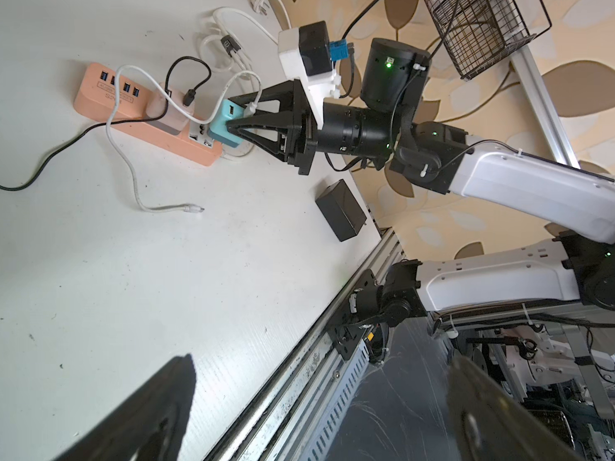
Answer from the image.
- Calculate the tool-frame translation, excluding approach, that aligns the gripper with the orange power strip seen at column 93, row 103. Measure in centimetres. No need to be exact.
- 24 cm left and 5 cm up
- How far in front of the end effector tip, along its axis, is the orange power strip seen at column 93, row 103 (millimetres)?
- 251 mm
